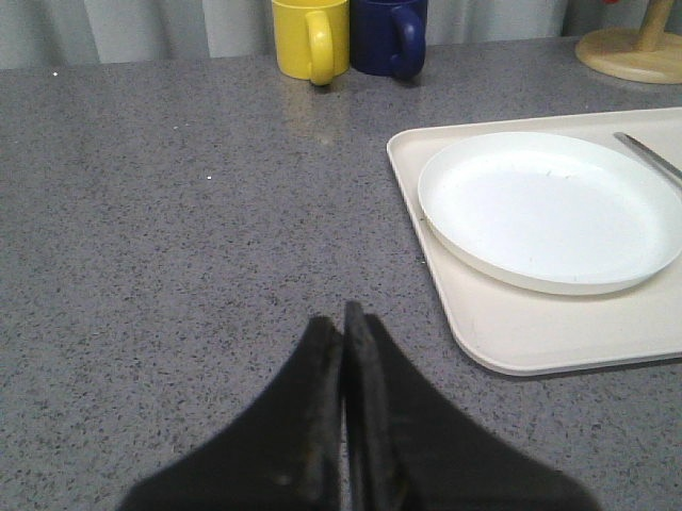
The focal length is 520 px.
In this image, the depth of pixel (358, 391) is roughly 3.9 inches.
The z-distance from the camera to pixel (494, 303) is 12.9 inches.
From where the picture was taken, pixel (166, 416) is about 10.8 inches away.
Along the camera's viewing axis, pixel (626, 355) is 11.3 inches out.
